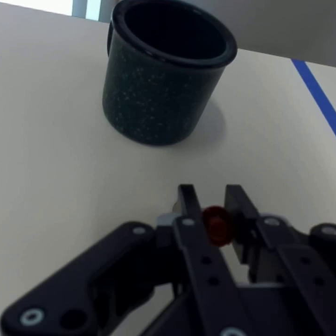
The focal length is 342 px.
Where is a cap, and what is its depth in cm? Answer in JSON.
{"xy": [218, 227], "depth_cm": 15.2}
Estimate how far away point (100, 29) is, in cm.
40.9
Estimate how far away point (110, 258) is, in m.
0.104
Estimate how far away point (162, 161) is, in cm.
29.8
